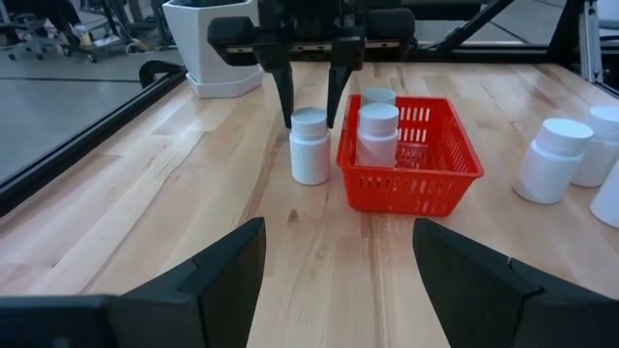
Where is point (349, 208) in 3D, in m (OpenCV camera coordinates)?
(0.034, 0.029, 0.291)

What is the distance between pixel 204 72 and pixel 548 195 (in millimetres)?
478

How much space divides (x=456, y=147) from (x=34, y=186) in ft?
1.414

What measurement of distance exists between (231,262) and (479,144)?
379 millimetres

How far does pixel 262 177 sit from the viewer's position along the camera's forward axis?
1.101ft

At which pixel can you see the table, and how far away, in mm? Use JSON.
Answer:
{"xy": [324, 251], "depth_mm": 251}

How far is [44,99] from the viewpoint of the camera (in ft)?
8.698

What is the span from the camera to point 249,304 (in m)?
0.086

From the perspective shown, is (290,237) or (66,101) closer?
(290,237)

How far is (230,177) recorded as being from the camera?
0.337 metres

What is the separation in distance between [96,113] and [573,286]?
2.953 metres

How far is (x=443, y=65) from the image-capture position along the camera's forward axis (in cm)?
61.7

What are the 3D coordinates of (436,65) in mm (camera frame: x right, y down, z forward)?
(246, -221, 618)

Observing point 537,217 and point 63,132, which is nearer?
point 537,217

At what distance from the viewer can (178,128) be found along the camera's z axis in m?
0.437

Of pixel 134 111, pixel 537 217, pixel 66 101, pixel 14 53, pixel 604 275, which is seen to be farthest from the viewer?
pixel 14 53

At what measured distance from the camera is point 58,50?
362.8 centimetres

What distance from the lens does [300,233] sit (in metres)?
0.268
